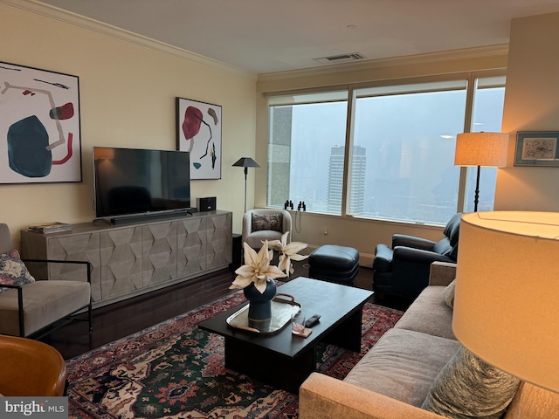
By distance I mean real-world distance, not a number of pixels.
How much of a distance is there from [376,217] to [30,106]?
13.7 feet

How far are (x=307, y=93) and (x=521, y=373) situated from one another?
546 centimetres

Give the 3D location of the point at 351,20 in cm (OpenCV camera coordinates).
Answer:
(68, -179, 365)

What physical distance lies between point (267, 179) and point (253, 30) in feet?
8.73

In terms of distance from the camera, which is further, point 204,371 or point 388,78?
point 388,78

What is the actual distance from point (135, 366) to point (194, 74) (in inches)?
147

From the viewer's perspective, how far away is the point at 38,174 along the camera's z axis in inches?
141

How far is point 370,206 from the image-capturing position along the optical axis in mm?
5391

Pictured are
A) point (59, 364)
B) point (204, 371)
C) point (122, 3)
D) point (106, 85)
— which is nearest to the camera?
point (59, 364)

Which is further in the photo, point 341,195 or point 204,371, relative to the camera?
point 341,195

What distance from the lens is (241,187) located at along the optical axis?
19.9 feet

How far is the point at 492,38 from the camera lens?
13.3 feet

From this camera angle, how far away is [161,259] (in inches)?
166

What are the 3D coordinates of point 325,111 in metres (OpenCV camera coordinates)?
(0.68, -1.45, 5.69)

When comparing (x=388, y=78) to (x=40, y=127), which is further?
(x=388, y=78)

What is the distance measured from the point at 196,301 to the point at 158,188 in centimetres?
140

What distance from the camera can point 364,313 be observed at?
363 cm

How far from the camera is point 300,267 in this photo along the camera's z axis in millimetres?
5270

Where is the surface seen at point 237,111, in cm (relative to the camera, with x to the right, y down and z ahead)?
(-64, -148, 579)

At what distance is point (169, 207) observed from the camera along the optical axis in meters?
4.59

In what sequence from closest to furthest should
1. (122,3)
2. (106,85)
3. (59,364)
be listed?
(59,364) < (122,3) < (106,85)

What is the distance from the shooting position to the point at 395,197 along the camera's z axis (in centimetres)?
519

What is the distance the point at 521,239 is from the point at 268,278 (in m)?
1.87
